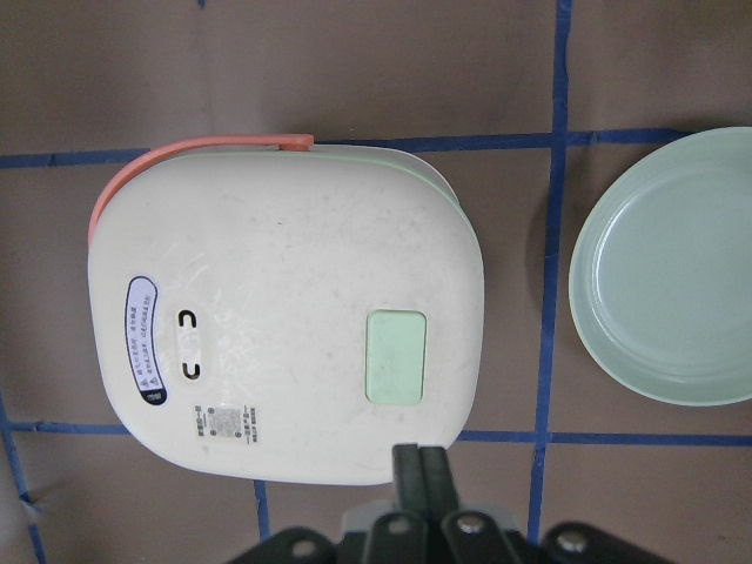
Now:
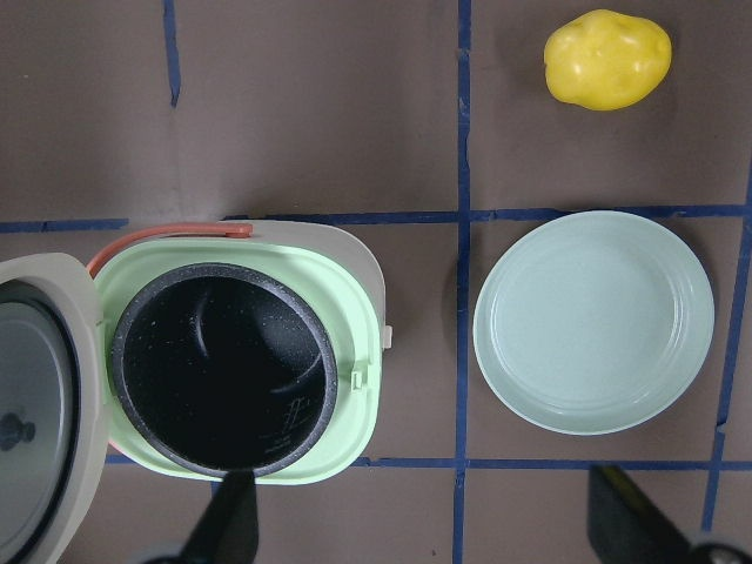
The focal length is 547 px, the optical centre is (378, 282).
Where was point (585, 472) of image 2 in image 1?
[690, 449]
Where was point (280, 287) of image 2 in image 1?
moved
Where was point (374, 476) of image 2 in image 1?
hidden
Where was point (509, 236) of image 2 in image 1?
[614, 164]
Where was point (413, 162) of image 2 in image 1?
[497, 71]
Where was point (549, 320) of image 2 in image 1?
[660, 267]
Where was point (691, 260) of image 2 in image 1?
out of view
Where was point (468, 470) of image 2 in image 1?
[549, 445]
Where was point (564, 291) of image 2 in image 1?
[681, 232]
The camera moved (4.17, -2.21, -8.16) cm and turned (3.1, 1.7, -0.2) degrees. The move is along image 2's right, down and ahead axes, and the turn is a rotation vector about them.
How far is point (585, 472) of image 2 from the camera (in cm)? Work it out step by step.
In image 1: (690, 449)
Lens distortion: small
Without the rotation = (690, 449) rotated by (-3.1, -1.7, 0.2) degrees = (674, 480)
Parallax in x = 674 - 585 = 89 px
Pixels from centre = 674 - 378 = 296 px
Depth = (focal length * move right - pixels from centre * move ahead) / parallax = (547 * 4.17 - 296 * (-8.16)) / 89 = (2280.99 - (-2415.36)) / 89 = 4696.35 / 89 = 52.8 cm
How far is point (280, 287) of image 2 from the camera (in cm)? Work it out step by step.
In image 1: it moved, so can't triangulate
Depth: about 30.1 cm
